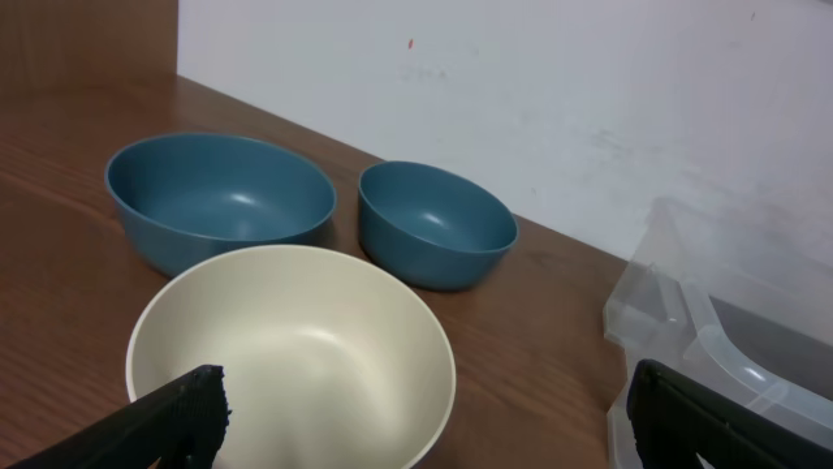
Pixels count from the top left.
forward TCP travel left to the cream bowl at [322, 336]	17.1 cm
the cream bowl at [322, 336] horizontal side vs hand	left
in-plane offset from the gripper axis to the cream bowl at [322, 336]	7.0 cm to the left, 12.8 cm down
